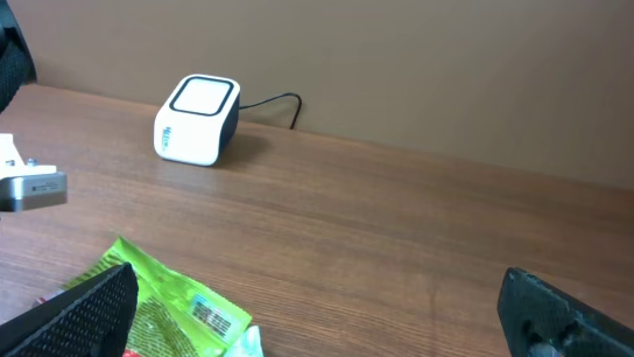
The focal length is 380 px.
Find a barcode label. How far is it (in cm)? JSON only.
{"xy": [206, 312], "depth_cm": 26.5}
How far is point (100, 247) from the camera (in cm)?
34.6
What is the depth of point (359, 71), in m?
0.588
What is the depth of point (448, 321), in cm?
32.0
